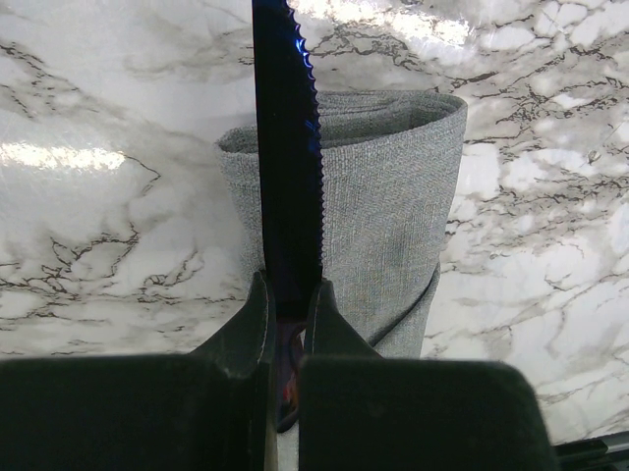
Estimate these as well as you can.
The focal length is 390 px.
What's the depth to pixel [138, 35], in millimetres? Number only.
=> 120
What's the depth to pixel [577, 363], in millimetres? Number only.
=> 299
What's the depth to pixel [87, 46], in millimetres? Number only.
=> 118
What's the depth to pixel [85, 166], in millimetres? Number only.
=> 134
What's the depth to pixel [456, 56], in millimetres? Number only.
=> 151
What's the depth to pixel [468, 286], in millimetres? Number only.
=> 219
